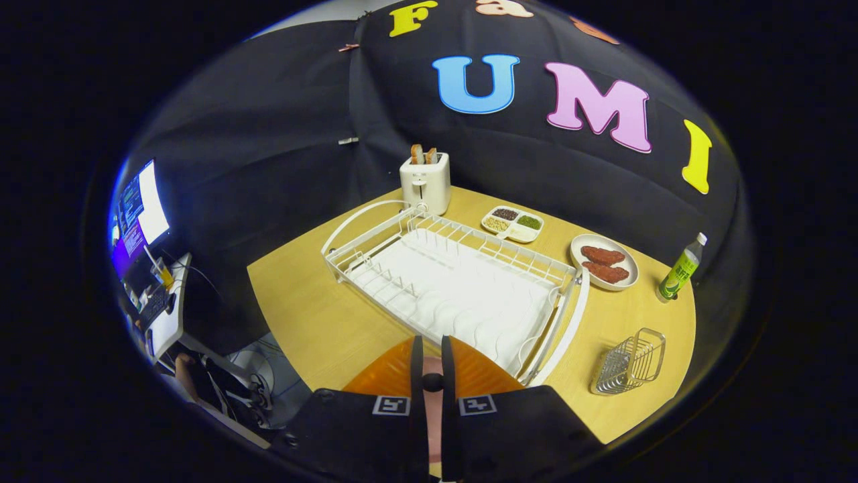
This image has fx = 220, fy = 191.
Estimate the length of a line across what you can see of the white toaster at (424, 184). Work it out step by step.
Real size ~ 12.7 cm
Opposite edges: (402, 186), (450, 183)
Size in pixels = sqrt((450 - 402)**2 + (186 - 183)**2) = 48 px
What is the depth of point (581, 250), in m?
0.466
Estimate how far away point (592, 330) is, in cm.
29.7
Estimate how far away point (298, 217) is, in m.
0.826
